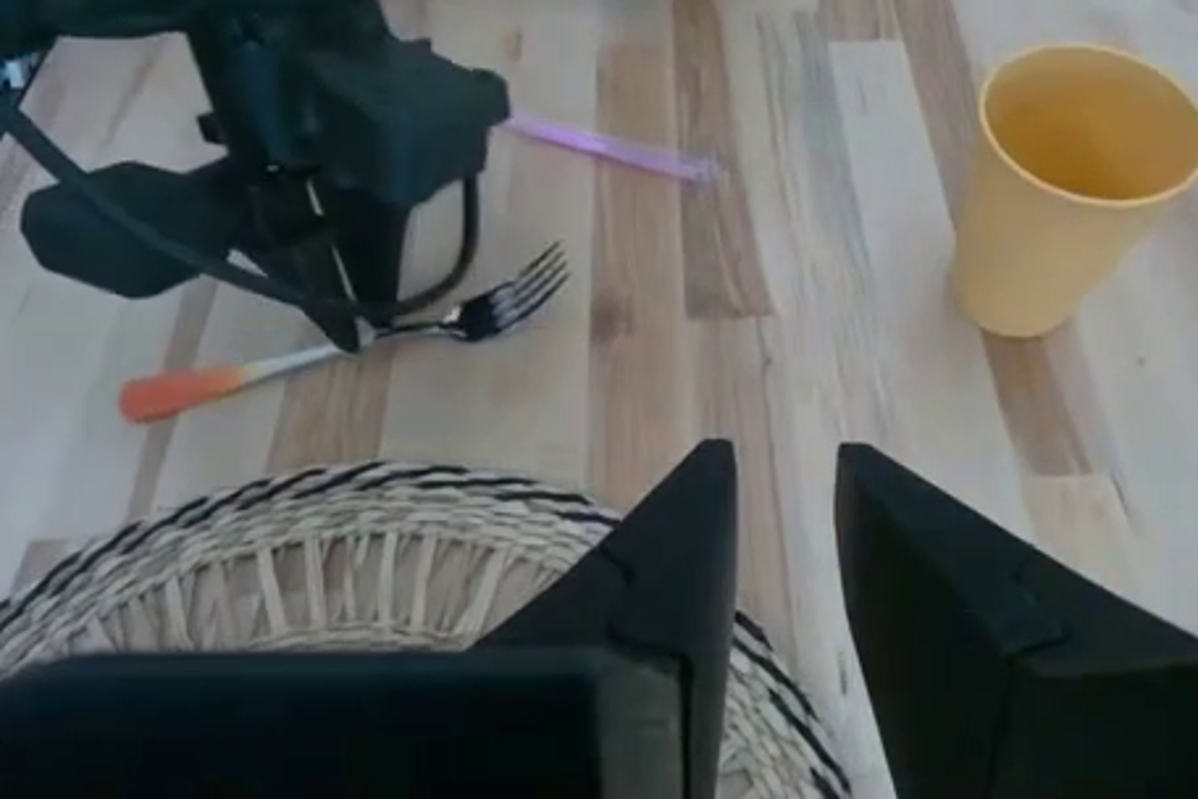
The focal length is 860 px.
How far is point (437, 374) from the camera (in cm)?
36.5
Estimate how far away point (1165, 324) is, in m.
0.373
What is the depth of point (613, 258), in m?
0.397
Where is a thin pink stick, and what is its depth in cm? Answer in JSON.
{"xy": [613, 151], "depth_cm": 43.3}
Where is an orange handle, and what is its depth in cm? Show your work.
Location: (177, 395)
Edges: (119, 404), (245, 381)
Apparent span = sqrt((245 - 119)^2 + (404 - 381)^2) = 128 px
True span ≈ 5.3 cm
Depth = focal length * true span / apparent span = 860 * 5.3 / 128 = 35.6 cm
